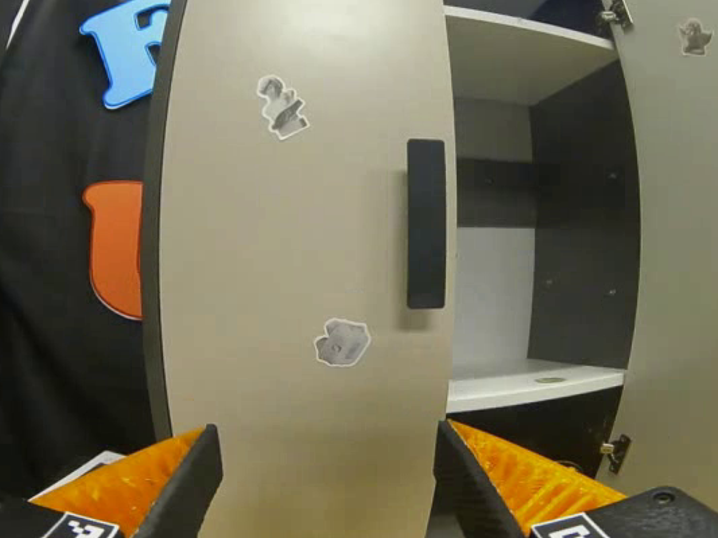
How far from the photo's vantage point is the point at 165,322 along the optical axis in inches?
12.60

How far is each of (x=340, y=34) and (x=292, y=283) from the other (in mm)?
240

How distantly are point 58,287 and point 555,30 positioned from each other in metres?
0.890

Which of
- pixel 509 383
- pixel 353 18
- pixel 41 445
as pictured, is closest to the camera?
pixel 353 18

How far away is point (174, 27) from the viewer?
29.2 centimetres

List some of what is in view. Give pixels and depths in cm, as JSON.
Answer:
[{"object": "shoe cabinet", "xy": [303, 225], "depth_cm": 32.6}]

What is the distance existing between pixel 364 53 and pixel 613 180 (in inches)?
13.29

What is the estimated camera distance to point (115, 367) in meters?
0.697

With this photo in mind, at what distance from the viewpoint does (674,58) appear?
285 millimetres

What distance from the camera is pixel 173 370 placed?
326 millimetres

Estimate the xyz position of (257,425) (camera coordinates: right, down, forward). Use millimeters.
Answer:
(-85, 154, 340)

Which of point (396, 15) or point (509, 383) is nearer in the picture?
point (396, 15)

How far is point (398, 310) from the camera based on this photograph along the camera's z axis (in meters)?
0.343

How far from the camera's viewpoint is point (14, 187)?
61.5cm

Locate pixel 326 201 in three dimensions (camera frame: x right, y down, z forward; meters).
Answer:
(-0.025, -0.059, 0.326)

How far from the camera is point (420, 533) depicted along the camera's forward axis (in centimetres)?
38.5

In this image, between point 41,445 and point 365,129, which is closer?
point 365,129
